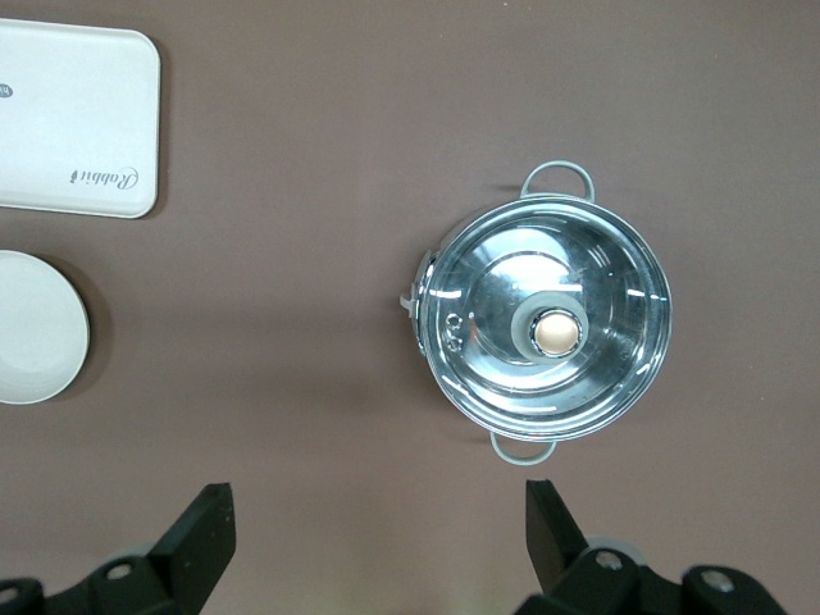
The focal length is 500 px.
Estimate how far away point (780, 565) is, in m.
0.633
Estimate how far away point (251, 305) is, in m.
0.628
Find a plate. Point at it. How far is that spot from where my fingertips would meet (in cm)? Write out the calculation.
Where the fingertips would meet: pixel (380, 490), depth ≈ 16.4 cm
Plate: pixel (44, 320), depth ≈ 63.5 cm
Ahead = object depth − fingertip depth = 63.5 − 16.4 = 47.1 cm
Right of the fingertips ≈ -46.6 cm
Down from the fingertips ≈ -4.5 cm
Total distance = √(ahead² + right² + down²) = √(47.1² + (-46.6)² + (-4.5)²) = 66.4 cm
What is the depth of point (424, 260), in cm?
54.1
